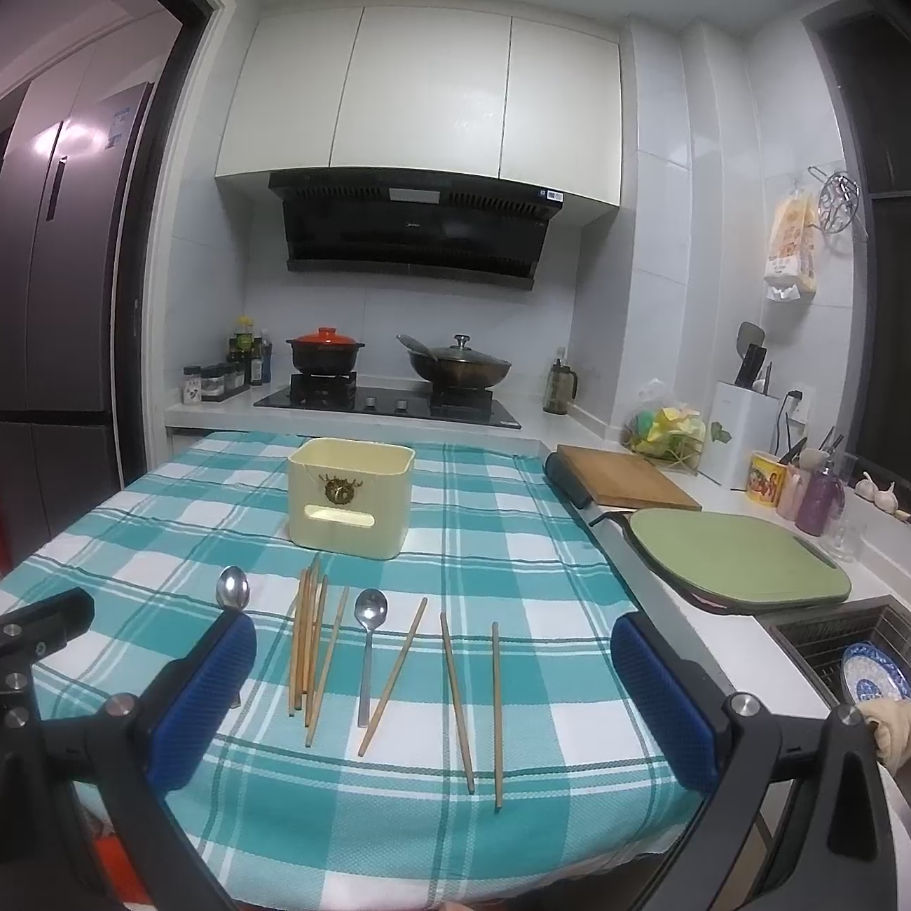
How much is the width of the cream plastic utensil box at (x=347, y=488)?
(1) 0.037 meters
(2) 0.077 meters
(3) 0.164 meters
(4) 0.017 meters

3

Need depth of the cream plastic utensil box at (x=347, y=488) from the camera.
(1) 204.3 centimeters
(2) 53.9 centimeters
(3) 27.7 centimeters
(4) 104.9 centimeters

2

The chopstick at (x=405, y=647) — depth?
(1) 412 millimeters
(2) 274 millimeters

1

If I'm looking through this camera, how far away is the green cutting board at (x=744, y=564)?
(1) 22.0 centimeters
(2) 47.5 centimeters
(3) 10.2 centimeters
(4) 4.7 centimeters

2

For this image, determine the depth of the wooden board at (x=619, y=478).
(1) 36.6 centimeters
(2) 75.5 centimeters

2

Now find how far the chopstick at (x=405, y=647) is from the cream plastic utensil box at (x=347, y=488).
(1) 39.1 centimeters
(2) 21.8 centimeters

2

